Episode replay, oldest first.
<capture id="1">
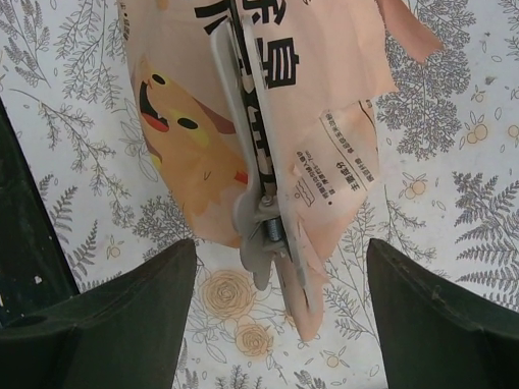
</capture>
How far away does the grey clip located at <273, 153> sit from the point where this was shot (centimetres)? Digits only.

15

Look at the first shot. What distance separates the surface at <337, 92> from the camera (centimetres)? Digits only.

18

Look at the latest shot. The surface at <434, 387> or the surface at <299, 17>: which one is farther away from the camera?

surface at <299, 17>

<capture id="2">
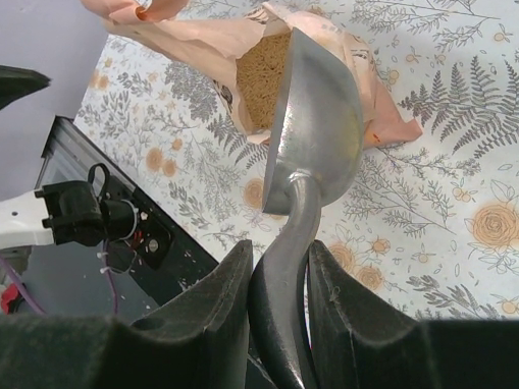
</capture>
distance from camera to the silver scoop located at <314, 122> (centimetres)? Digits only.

17

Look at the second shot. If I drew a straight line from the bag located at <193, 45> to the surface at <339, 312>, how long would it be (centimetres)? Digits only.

24

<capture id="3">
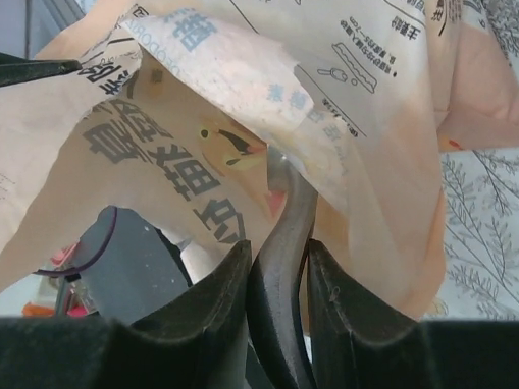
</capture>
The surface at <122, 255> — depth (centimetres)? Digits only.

64

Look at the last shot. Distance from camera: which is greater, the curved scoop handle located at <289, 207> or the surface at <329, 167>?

curved scoop handle located at <289, 207>

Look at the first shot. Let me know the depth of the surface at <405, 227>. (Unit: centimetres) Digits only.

29

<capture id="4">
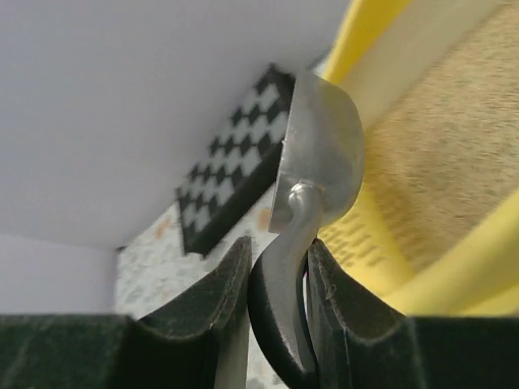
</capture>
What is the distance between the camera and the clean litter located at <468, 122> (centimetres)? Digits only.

35

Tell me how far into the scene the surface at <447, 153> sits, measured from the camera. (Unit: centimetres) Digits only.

36

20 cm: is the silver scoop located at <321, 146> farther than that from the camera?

No.

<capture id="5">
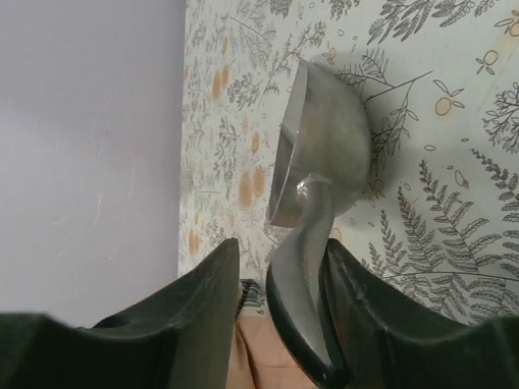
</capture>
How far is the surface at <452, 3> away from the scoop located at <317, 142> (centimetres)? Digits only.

8

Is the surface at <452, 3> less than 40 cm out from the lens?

Yes.

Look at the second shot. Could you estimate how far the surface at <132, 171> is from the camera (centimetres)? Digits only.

70

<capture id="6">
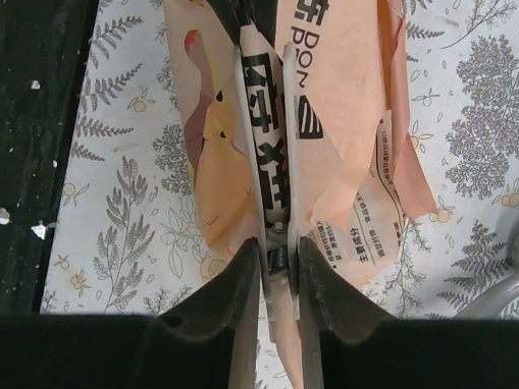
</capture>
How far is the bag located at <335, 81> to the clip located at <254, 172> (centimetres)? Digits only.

7

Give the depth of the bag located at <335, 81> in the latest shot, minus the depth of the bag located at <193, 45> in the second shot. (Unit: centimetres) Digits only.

-10

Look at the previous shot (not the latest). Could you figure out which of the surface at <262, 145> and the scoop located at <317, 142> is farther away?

surface at <262, 145>

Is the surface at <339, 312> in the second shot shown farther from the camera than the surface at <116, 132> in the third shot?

No.

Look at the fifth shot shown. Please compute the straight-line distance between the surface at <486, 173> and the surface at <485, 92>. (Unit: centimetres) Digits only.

3

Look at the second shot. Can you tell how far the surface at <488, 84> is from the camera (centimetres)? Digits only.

39

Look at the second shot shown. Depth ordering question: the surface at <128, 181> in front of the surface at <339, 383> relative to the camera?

No.

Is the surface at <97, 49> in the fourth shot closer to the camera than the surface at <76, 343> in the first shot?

No.

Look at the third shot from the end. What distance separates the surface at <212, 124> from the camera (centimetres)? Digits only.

73

